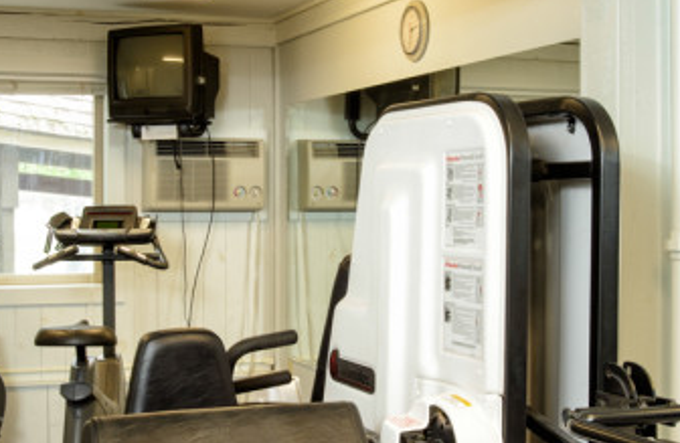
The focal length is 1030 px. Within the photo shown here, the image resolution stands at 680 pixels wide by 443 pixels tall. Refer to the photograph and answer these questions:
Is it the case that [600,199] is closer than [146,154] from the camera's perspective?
Yes

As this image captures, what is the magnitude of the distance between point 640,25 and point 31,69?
3.60 m

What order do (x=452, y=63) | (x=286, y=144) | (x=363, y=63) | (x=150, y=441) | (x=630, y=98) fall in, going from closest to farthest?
(x=150, y=441)
(x=630, y=98)
(x=452, y=63)
(x=363, y=63)
(x=286, y=144)

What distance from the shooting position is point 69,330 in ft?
12.7

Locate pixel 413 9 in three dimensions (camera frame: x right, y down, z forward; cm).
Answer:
(30, -89, 449)

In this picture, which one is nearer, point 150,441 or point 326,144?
point 150,441

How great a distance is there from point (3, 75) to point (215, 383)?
3.39m

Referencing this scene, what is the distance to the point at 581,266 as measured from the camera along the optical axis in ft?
7.67

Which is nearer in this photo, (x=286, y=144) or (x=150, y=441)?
(x=150, y=441)

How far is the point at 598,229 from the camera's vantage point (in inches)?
87.7

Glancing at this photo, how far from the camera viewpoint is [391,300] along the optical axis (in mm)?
2331

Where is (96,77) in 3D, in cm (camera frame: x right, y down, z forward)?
(-138, -81, 574)

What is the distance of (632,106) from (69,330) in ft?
7.11

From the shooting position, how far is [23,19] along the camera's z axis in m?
5.58

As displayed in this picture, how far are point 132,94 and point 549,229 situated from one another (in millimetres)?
3486

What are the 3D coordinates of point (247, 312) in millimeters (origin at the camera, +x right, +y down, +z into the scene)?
(-547, 538, 6017)

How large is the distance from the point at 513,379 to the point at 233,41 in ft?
14.2

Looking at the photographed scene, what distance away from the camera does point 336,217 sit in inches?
225

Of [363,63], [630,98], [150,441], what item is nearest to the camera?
[150,441]

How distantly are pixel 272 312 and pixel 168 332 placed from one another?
10.5 ft

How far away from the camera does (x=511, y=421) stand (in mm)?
2017

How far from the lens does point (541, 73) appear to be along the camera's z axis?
398 cm

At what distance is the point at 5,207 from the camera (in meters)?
5.63
